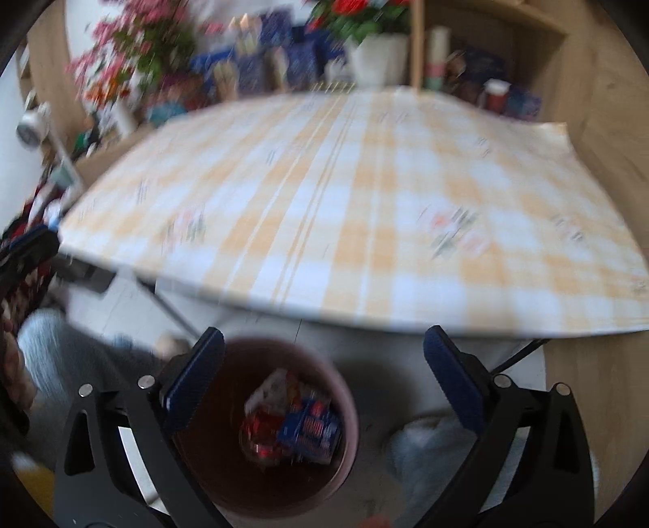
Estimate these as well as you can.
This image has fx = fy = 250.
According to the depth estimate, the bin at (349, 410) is 9.8 inches from the camera.
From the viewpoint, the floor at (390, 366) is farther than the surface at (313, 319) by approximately 16.6 inches.
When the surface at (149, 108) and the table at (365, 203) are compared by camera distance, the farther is the surface at (149, 108).
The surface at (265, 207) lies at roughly 9.6 inches from the camera.
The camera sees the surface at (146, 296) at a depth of 30.8 inches.
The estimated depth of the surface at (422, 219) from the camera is 8.5 inches.
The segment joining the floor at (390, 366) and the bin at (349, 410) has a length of 15.2 inches.
